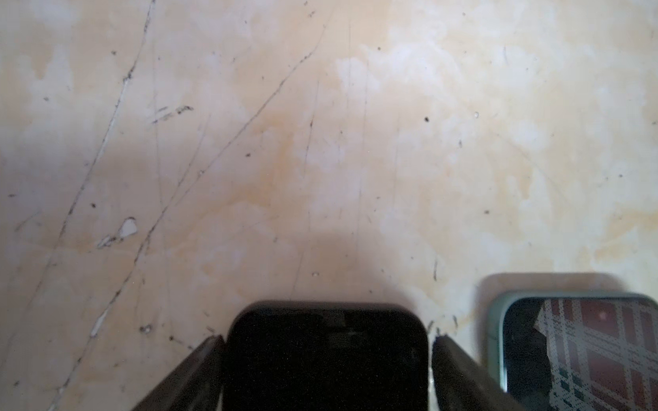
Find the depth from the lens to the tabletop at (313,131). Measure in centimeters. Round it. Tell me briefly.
Close to 11 centimetres.
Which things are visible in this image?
A worn cream surface, a black object with rounded corners, and a glossy dark object with a pale green edge are visible.
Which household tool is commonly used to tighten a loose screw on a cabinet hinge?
A screwdriver.
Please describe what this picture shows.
The picture shows a scratched, cream-coloured surface with a dark, rounded-cornered object at the bottom centre and a glossy, pale green-edged object reflecting a plaid pattern at the lower right.
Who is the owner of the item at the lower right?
The photo does not reveal who owns that item.
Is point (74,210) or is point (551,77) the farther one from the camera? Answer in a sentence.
It's point (551,77).
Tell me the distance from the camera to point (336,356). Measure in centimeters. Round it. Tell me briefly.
About 10 centimetres from the camera.
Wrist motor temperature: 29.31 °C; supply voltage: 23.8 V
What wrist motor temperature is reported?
The reported wrist motor temperature is 29.31 °C.
